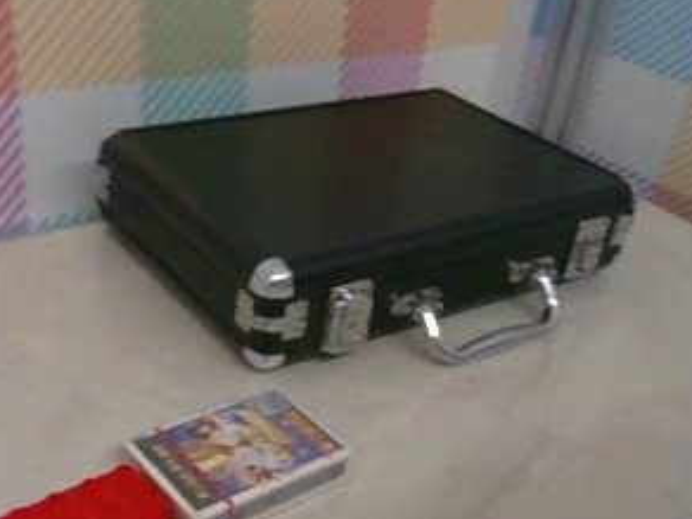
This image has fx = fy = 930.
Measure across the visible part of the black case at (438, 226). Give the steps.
Real size ~ 30.6 cm
Edges: (154, 263), (631, 201)
Size in pixels = sqrt((631 - 154)**2 + (263 - 201)**2) = 481 px
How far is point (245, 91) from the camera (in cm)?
69.4
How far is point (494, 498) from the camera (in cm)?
43.7
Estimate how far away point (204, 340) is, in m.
0.523
